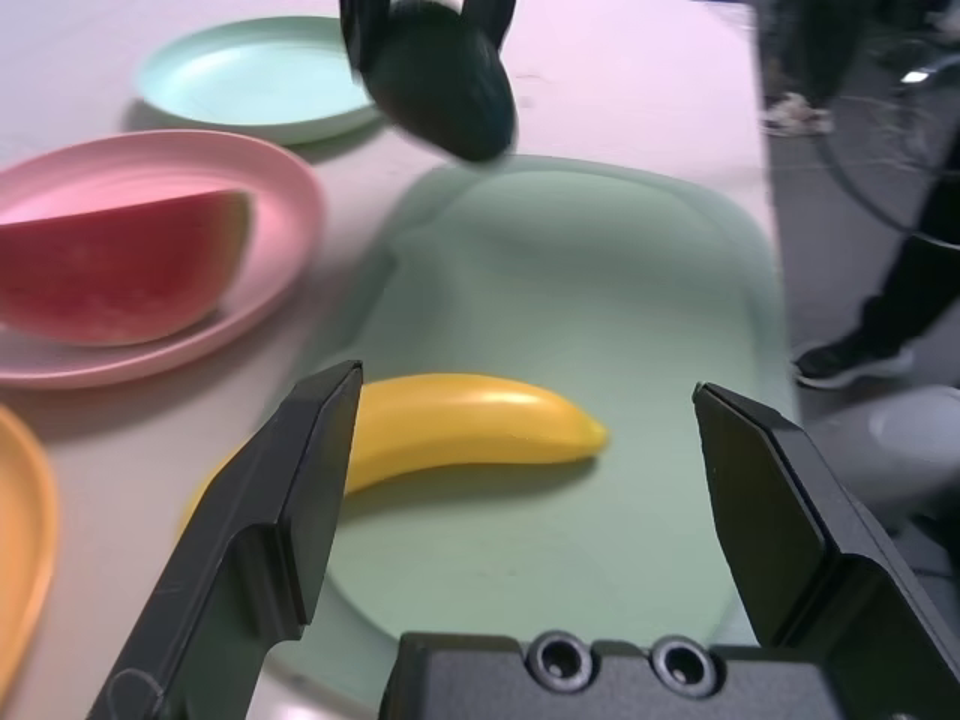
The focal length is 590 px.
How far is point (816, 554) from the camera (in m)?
0.081
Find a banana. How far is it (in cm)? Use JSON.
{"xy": [452, 426], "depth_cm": 21.5}
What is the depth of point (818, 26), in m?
2.016
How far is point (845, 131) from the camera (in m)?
2.149
